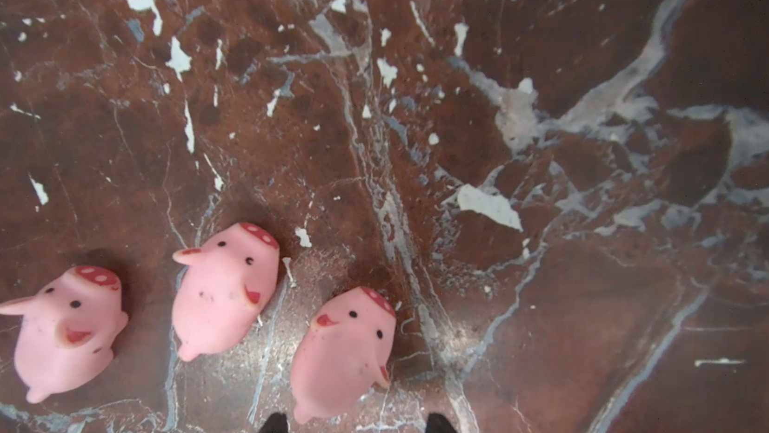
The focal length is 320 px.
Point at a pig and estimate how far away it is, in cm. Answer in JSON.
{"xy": [74, 315], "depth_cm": 11.8}
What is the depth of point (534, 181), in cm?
11.9
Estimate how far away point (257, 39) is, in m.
0.121
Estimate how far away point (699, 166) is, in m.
0.114
